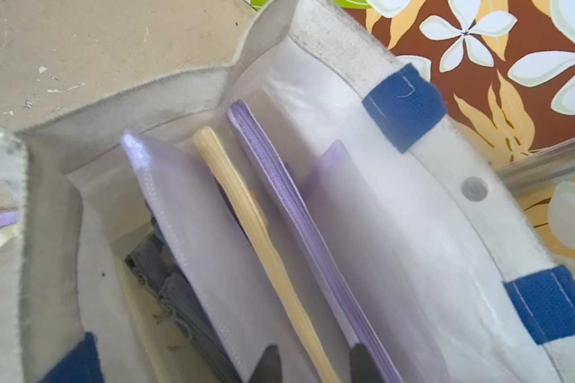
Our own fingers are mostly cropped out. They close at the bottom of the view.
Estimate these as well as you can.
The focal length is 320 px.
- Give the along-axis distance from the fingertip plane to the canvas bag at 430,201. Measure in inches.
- 4.8 inches.
